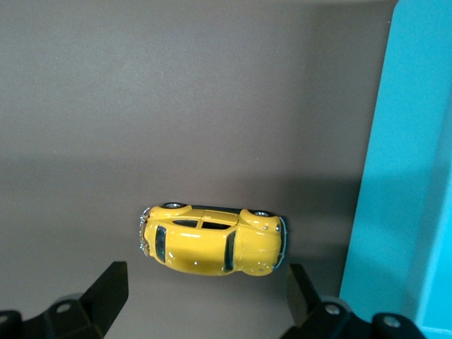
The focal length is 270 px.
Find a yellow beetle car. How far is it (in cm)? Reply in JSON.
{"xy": [206, 240], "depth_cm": 17.6}
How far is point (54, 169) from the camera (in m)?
0.21
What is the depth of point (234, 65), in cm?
19.3
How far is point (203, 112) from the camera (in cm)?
19.9
